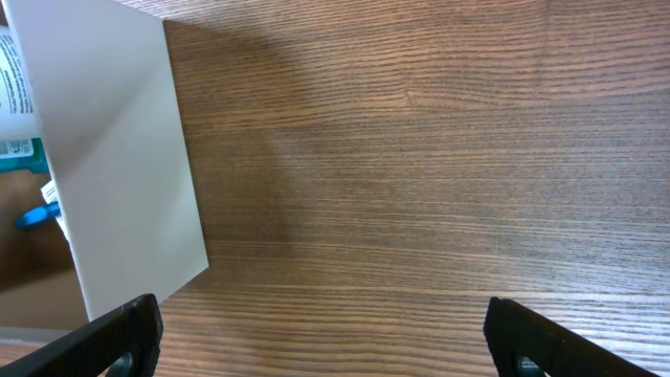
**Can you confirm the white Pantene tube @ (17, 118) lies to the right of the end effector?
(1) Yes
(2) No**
2

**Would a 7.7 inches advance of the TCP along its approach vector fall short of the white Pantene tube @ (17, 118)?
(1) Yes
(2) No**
2

